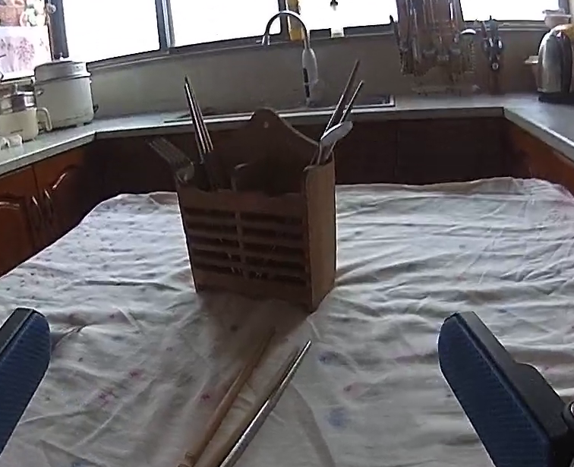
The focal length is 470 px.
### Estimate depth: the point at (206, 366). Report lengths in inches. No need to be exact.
15in

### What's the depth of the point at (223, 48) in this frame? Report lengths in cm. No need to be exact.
199cm

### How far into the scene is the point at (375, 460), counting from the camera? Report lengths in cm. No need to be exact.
27cm

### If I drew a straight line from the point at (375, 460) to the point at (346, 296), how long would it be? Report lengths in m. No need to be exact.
0.22m

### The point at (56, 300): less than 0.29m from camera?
no

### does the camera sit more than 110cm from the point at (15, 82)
yes

